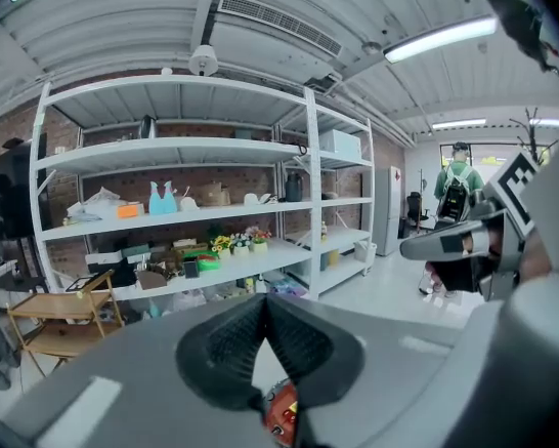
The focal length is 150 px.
How much further from the camera does point (362, 167) appear to be than point (155, 199)? Tell me briefly. Answer: Something like 1.87 m.
please estimate depth for point (340, 290)
Answer in a sentence. Answer: The depth is 1.63 m.
How far from the camera would you say point (234, 117) is? Answer in a sentence. Answer: I'd say 1.23 m.
